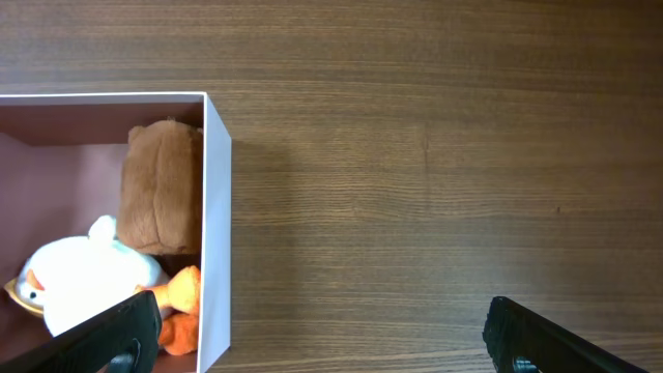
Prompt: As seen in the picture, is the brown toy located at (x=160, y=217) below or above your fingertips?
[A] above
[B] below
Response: A

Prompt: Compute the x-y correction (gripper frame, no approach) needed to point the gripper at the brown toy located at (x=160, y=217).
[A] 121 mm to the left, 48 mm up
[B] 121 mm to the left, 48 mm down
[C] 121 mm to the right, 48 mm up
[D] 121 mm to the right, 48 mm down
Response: B

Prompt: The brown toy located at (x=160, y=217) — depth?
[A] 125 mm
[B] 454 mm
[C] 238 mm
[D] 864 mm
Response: C

